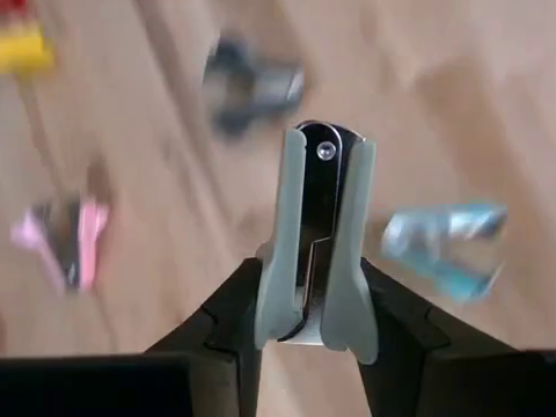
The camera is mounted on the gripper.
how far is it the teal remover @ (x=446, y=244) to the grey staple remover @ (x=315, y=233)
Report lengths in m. 0.140 m
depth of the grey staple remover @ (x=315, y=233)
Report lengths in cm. 9.3 cm
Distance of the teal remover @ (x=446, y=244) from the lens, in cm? 20.5 cm
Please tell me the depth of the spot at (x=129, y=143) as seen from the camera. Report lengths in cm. 24.0 cm
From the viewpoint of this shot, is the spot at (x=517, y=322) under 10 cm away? No
